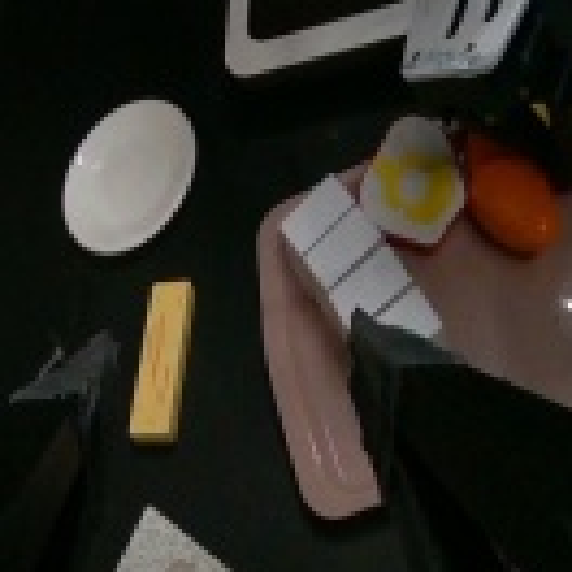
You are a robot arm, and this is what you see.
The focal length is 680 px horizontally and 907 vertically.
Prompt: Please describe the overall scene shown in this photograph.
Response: A dimly lit dark surface holds a pale oval dish, a yellow rectangular block and a pinkish tray. On or beside the tray are a white object divided into segments, an item with a yellow and white face, and a rounded orange object. Dark gripper fingers reach in from the lower part of the view.

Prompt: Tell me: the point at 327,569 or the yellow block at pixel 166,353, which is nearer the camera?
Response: point at 327,569

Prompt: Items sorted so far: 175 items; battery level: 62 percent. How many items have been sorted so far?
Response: 175 items

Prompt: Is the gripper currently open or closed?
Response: The gripper is open.

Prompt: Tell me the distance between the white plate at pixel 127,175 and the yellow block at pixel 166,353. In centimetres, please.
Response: 13.0

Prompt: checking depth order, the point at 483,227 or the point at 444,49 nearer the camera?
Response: point at 444,49

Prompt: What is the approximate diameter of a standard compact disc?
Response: About 12 centimetres

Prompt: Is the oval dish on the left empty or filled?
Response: Empty

